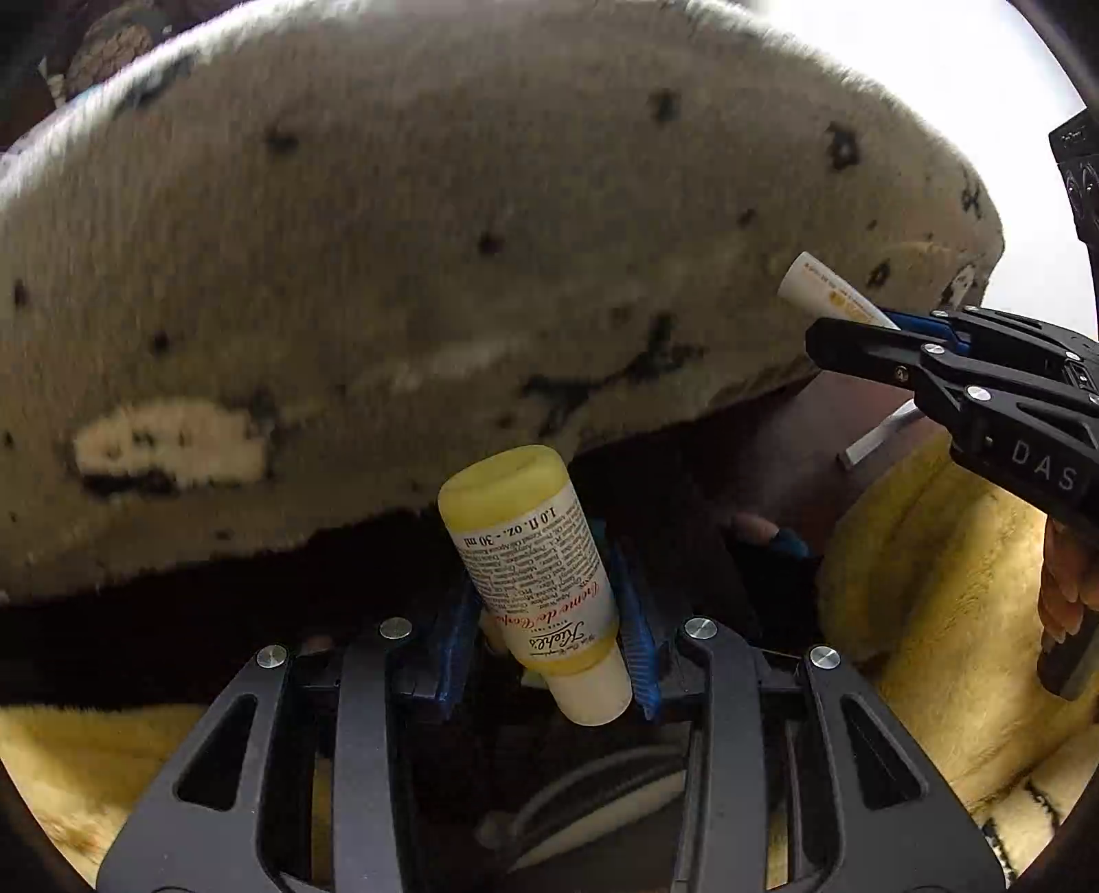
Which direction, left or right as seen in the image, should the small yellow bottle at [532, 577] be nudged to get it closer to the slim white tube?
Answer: Right.
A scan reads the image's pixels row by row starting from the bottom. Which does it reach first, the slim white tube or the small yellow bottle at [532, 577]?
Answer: The small yellow bottle.
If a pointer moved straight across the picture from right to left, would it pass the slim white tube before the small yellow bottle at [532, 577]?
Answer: Yes.
